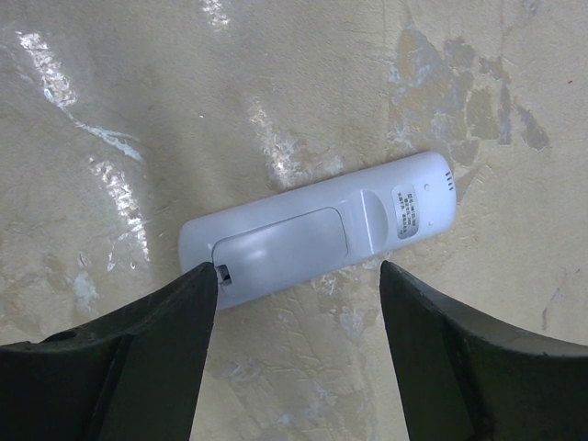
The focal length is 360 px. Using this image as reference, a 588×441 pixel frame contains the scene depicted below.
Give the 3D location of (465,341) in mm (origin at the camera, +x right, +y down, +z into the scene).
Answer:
(33, 23, 71)

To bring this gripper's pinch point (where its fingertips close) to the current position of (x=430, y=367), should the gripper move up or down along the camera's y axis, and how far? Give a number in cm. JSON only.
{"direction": "down", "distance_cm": 1.8}

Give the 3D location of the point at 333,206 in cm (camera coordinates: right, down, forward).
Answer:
(1.5, -0.9, 16.9)

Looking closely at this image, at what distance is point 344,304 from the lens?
0.205 meters

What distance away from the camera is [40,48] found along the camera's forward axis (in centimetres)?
14.0

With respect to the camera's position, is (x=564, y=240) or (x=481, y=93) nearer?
(x=481, y=93)

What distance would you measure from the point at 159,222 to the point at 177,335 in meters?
0.080

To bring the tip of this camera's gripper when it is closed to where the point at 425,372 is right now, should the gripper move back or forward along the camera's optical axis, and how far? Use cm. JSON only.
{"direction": "back", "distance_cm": 5.6}

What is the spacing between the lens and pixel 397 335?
121 mm

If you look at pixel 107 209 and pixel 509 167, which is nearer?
pixel 107 209

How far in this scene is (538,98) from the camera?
0.678ft

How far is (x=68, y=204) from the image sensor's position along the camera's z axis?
0.156 meters

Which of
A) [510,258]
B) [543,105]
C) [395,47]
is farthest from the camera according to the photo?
[510,258]

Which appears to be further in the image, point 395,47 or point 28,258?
point 395,47

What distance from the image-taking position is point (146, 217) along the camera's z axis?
166 mm

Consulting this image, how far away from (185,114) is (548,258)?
0.241m

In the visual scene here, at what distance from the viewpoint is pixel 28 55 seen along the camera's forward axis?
14.0cm

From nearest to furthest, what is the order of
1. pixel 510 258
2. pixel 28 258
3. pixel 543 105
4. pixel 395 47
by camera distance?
pixel 28 258 < pixel 395 47 < pixel 543 105 < pixel 510 258

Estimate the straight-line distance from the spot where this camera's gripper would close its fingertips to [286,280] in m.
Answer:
0.023

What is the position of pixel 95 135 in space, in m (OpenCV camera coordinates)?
(-0.088, -0.039, 0.152)

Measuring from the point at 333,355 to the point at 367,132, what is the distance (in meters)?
0.127

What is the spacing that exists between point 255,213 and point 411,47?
11.4cm

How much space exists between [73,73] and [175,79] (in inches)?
1.57

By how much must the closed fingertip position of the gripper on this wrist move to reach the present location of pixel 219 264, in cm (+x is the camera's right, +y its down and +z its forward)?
(-3.4, -0.2, 0.6)

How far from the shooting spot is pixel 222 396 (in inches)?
7.80

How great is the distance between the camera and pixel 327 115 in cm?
17.7

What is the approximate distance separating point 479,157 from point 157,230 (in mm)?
178
